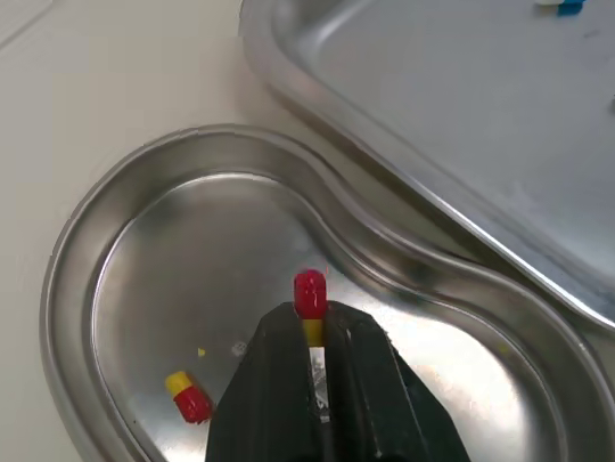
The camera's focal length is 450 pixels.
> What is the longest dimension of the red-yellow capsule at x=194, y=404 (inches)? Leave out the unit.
0.7
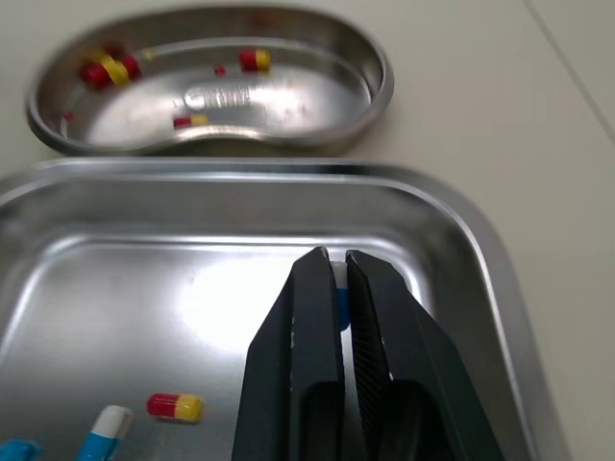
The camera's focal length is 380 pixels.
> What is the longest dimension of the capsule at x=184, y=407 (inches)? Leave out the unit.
0.8
